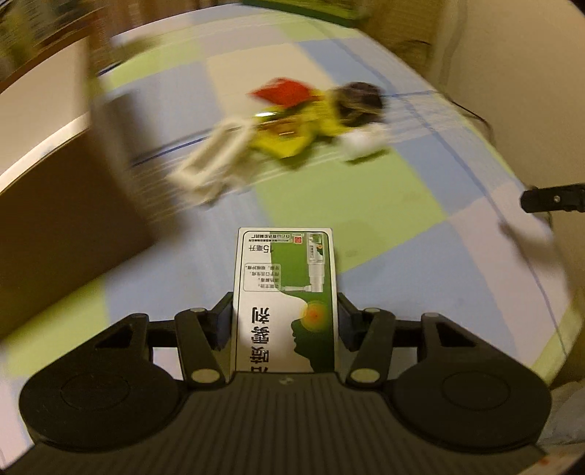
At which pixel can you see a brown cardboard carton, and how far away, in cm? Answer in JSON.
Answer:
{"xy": [66, 227], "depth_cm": 12.2}

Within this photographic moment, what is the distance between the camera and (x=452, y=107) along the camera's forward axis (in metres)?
0.305

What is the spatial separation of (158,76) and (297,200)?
275mm

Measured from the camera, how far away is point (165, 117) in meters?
0.259

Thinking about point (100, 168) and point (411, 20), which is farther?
point (411, 20)

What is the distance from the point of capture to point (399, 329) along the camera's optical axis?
89 millimetres

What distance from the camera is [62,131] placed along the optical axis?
0.091 m

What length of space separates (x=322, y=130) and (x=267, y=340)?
0.191 m

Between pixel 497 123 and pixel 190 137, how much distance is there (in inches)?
32.36

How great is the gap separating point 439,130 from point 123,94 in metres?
0.406

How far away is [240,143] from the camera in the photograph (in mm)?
209

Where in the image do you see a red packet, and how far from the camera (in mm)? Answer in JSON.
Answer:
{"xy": [280, 93], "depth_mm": 245}

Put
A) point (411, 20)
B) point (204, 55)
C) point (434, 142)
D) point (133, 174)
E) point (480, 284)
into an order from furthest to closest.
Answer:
point (411, 20) → point (204, 55) → point (434, 142) → point (133, 174) → point (480, 284)

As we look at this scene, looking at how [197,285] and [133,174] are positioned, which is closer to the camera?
[197,285]

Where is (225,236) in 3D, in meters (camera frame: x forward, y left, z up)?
(0.199, 0.045, -0.004)

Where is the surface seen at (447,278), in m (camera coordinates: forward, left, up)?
(0.188, -0.128, -0.037)

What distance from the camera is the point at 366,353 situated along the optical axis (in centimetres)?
7.1

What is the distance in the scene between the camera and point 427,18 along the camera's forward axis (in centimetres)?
55.7

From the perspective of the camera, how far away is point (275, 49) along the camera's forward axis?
338mm

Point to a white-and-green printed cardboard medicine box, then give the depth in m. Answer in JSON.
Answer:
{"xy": [287, 300], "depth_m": 0.133}

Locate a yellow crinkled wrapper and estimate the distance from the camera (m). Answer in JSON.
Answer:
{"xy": [293, 132], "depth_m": 0.228}
